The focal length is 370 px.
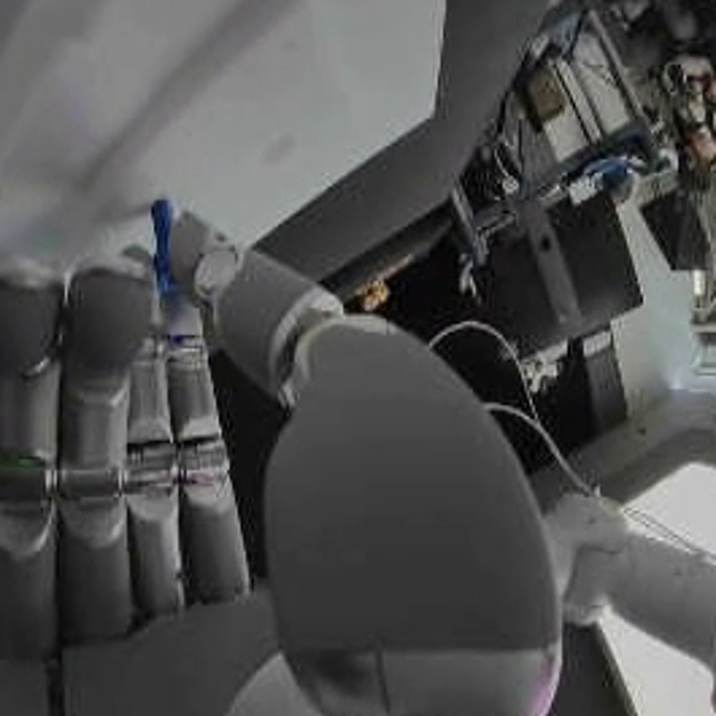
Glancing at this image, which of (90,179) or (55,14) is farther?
(90,179)

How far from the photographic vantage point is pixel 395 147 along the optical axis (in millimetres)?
245

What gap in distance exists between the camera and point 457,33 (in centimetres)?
14.8

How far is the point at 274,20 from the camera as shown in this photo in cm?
8.3

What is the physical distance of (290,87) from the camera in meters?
0.11

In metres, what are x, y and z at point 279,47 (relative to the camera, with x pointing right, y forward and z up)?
(-0.018, 0.093, 0.074)

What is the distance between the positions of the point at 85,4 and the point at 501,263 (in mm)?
1259

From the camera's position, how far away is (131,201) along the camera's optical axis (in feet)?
0.35

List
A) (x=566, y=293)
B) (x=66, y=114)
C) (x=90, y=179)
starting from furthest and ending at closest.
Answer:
(x=566, y=293) > (x=90, y=179) > (x=66, y=114)

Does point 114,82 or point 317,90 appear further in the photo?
point 317,90

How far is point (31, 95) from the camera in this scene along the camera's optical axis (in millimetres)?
49

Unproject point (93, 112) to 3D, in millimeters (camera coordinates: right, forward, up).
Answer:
(-61, 66, 52)

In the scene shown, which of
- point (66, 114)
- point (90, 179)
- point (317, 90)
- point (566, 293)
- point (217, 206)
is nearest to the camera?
point (66, 114)

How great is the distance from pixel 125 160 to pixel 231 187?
63 mm

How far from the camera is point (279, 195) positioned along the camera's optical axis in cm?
19.8

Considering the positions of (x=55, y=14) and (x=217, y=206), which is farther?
(x=217, y=206)

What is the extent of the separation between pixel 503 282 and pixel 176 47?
4.071 ft

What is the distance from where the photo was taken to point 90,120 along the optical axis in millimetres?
68

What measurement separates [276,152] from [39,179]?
100 millimetres

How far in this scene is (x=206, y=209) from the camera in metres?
0.15

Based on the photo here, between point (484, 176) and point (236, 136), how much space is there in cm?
187.0

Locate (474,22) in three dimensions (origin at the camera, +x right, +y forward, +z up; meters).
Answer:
(0.062, 0.145, 0.122)

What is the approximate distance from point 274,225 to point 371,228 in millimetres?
259
